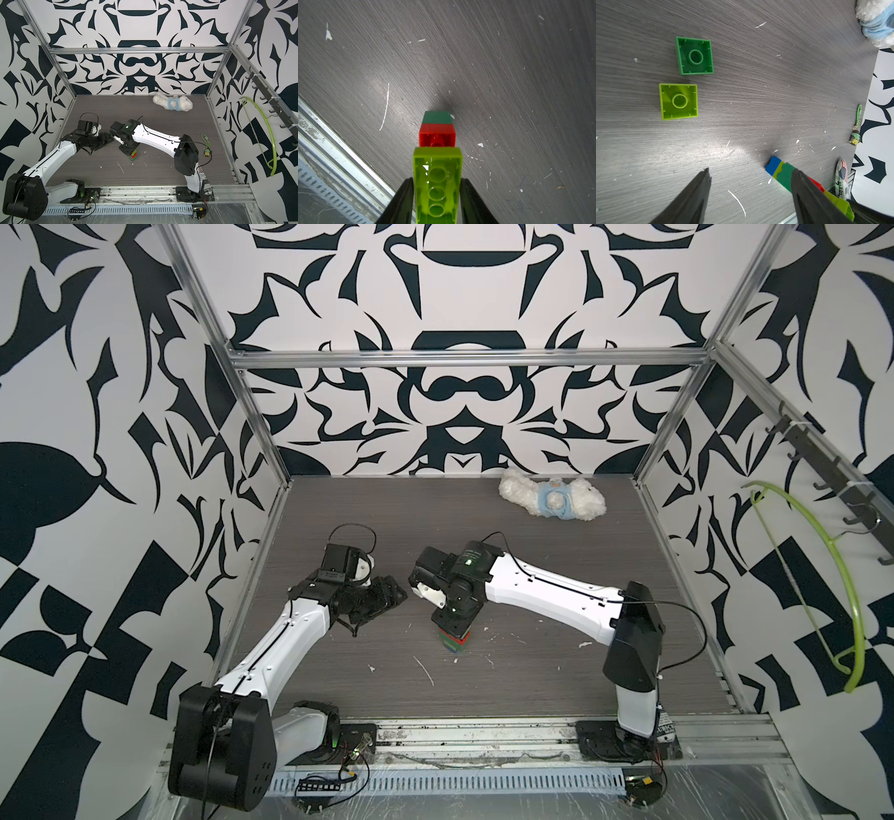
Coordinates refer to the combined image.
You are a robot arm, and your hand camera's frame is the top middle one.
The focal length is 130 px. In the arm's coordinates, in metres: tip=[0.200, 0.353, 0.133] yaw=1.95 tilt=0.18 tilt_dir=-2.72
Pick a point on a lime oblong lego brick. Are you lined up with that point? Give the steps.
Lime oblong lego brick: pixel (437, 174)
Where the gripper would land: (440, 184)
Offset right in the image ~ -0.002 m
Offset up in the image ~ 0.020 m
Image right, in the arm's axes = (cos(yaw), sin(yaw)) = (cos(1.95), sin(1.95)) = (-0.370, 0.929)
Image up, in the arm's axes = (-sin(yaw), cos(yaw)) = (-0.929, -0.370)
Move = offset right * image right + offset up * image up = -0.002 * (-0.370, 0.929) + 0.020 * (-0.929, -0.370) = (-0.018, -0.009) m
New position = tip + move = (0.200, 0.353) + (-0.018, -0.009) = (0.182, 0.344) m
Distance to move = sqrt((-0.018)**2 + (-0.009)**2) = 0.02012 m
Lined up (within 0.02 m)? 0.02012 >= 0.02, so no
